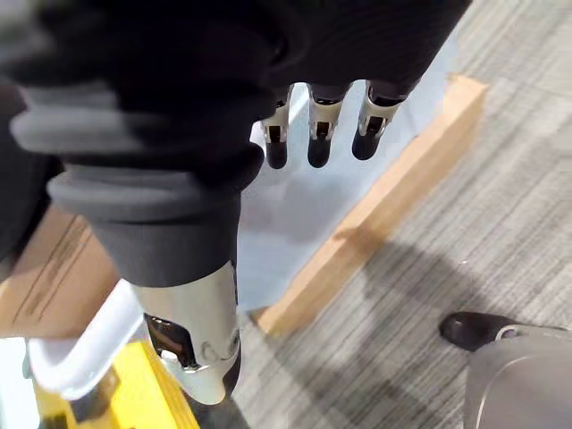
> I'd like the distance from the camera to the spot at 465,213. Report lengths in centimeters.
55.6cm
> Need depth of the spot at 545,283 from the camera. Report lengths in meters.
0.472m
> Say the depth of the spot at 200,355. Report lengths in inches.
3.6in
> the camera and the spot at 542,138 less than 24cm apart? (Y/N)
N
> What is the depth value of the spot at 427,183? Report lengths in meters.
0.546m
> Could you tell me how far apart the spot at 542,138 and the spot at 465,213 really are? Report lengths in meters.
0.201m
